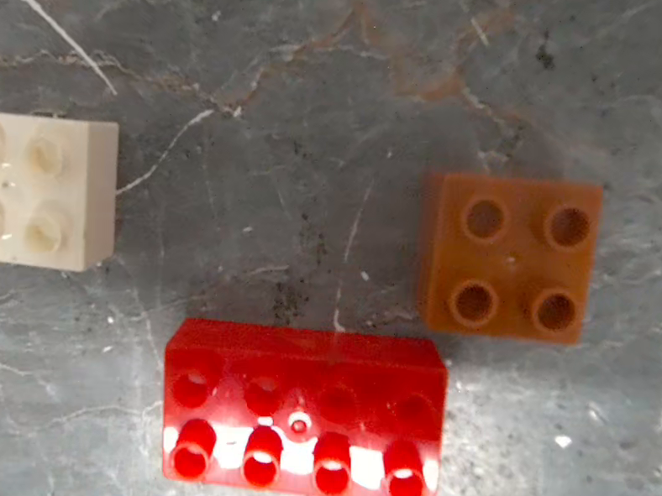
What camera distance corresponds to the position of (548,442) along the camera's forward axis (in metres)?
0.150

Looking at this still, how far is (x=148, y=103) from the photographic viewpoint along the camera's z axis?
0.440 feet

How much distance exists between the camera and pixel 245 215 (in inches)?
5.49

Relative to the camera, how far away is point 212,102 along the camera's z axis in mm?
134

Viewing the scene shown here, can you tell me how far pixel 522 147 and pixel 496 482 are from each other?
7.9cm

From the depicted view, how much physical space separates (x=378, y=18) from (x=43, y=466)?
0.142 m

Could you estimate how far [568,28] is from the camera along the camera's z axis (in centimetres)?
13.2

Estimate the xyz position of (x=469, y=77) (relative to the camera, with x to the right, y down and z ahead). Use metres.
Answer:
(0.031, -0.037, 0.134)

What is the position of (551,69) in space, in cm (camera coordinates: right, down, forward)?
(4.9, -3.8, 13.3)

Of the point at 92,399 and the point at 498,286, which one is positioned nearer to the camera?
the point at 498,286

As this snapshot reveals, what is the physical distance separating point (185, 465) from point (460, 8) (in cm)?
11.6

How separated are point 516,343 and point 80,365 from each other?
0.370ft

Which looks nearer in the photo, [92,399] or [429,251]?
[429,251]

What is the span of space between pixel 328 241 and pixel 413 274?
0.022 metres

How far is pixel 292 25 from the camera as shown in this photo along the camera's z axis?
0.131m

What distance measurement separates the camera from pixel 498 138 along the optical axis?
13.6 centimetres

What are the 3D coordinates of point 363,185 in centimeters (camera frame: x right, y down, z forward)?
(0.7, -1.4, 13.8)

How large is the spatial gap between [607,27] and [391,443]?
0.324 feet

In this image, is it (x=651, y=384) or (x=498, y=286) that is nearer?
(x=498, y=286)

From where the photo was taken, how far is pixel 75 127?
0.384 ft

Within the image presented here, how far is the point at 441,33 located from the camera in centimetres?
13.2
